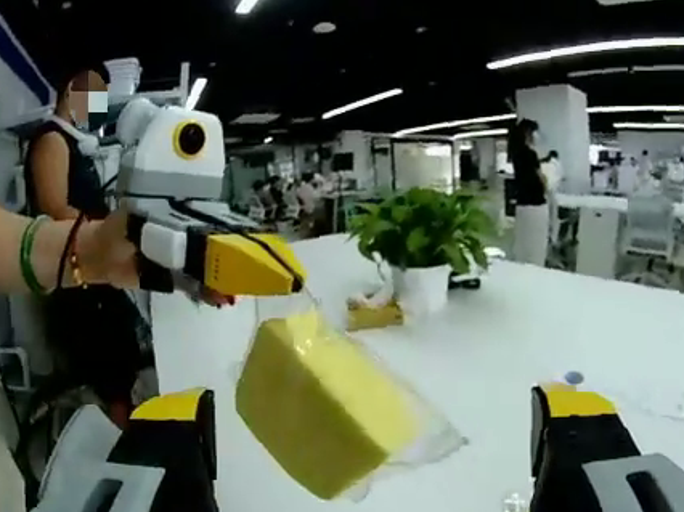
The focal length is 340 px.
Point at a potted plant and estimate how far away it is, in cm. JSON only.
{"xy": [426, 233], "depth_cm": 75.3}
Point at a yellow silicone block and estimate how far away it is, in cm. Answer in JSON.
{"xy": [326, 411], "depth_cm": 13.2}
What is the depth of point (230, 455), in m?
0.392
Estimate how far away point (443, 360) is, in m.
0.628
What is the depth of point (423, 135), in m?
5.696
